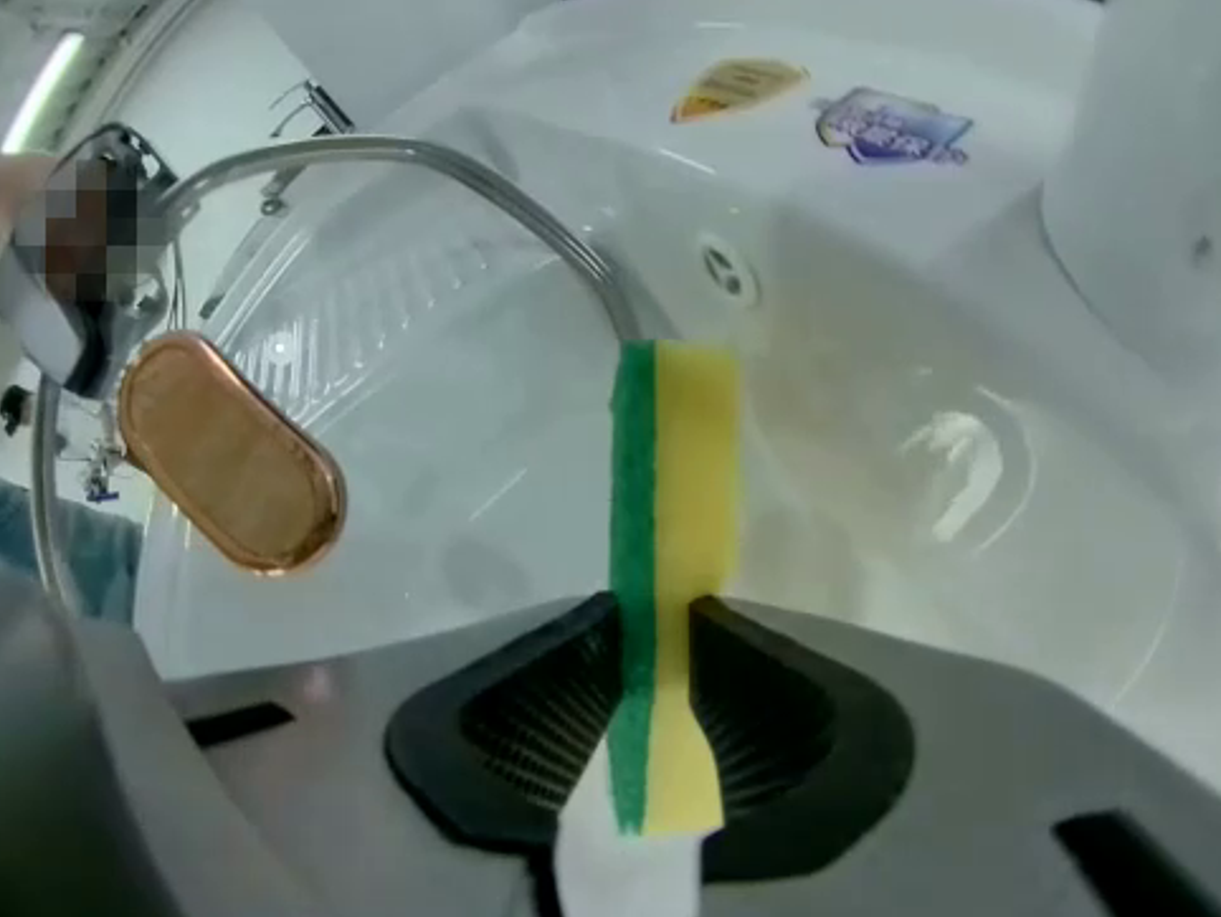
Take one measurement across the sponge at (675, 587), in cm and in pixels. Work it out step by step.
True size ≈ 3.1 cm
Edges: (612, 587), (721, 588)
Apparent size = √((721 − 612)² + (588 − 587)²) = 109 px
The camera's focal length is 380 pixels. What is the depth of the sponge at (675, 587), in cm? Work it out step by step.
Distance from the camera = focal length × true size ÷ apparent size = 380 × 3.1 ÷ 109 = 10.8 cm
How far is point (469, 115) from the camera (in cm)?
21.3
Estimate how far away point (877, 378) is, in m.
0.088
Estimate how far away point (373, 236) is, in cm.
22.5
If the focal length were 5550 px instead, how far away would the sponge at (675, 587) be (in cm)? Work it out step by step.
Distance from the camera = focal length × true size ÷ apparent size = 5550 × 3.1 ÷ 109 = 157.8 cm
